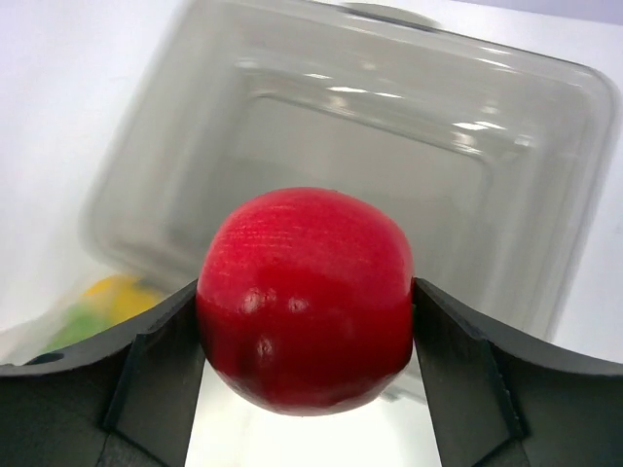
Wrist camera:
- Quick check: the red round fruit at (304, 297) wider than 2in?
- yes
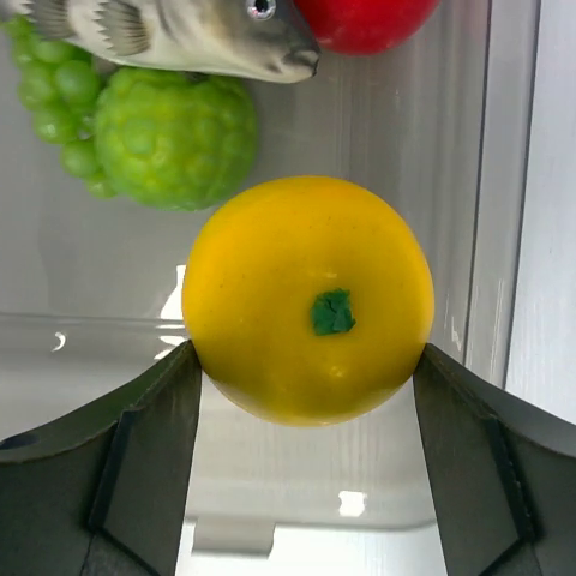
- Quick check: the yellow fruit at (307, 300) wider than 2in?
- yes
